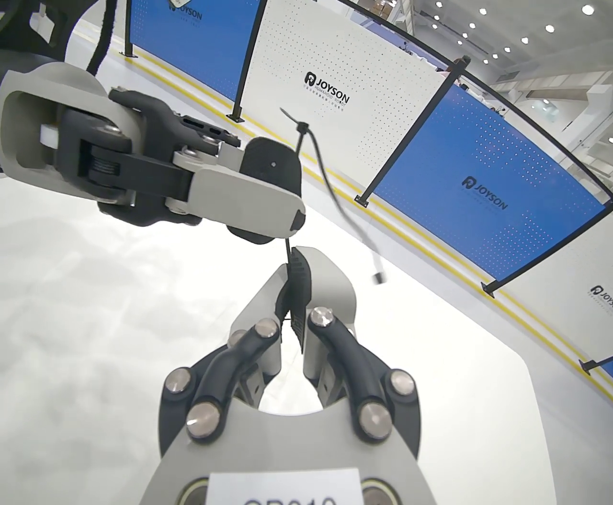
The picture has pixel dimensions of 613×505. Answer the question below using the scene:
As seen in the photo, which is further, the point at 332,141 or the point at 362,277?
the point at 332,141

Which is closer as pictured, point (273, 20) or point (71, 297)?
point (71, 297)

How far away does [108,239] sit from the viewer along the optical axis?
292mm

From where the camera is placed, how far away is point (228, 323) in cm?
29.0

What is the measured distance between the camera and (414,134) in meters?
1.486

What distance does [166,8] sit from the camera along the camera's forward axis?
155.5cm

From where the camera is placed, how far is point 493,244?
1.748 metres

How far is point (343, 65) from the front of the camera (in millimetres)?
1415

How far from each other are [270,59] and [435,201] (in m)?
1.539

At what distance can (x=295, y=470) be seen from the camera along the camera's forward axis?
0.052 m

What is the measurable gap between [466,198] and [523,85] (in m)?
7.334

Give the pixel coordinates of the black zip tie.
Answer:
(302, 129)

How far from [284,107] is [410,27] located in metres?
6.973

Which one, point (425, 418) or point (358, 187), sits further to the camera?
point (358, 187)

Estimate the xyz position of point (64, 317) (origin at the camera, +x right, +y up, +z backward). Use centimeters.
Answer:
(-23.7, -6.5, -22.2)

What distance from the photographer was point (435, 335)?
1.449 ft

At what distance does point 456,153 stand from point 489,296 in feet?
4.732

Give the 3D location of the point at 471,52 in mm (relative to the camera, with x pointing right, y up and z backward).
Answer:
(4509, 5330, -5645)
